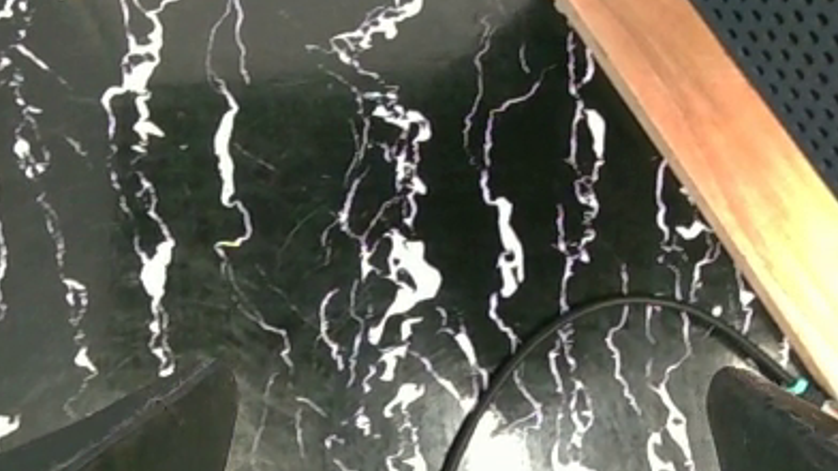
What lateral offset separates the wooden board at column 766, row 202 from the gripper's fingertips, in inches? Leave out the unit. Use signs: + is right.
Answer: +6.3
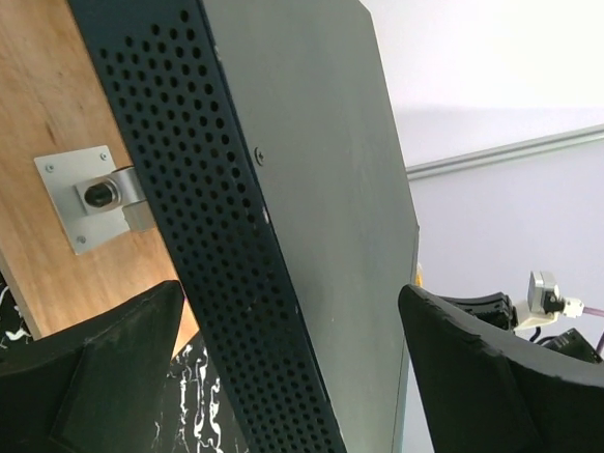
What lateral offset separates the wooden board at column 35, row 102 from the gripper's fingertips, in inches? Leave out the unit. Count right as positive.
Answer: -10.0
